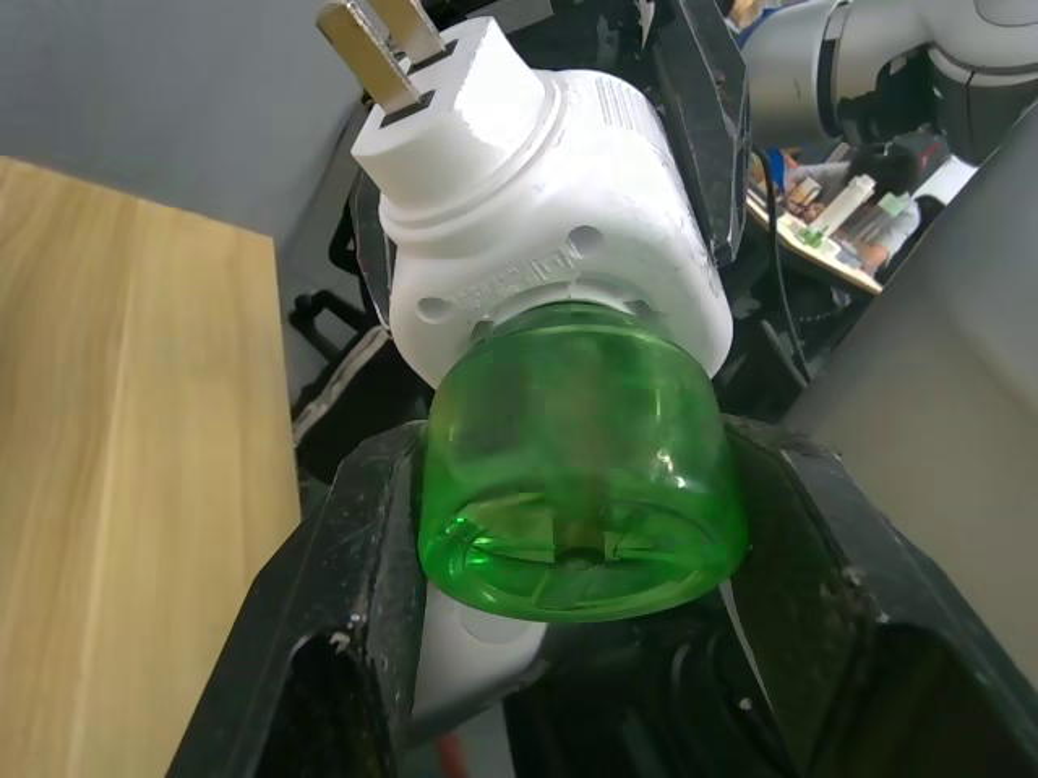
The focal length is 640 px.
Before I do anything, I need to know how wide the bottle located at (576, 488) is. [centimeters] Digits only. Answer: 3.9
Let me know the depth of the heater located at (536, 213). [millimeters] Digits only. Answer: 86
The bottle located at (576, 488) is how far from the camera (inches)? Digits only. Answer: 2.9
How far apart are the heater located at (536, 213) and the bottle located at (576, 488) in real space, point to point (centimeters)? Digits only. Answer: 3.7
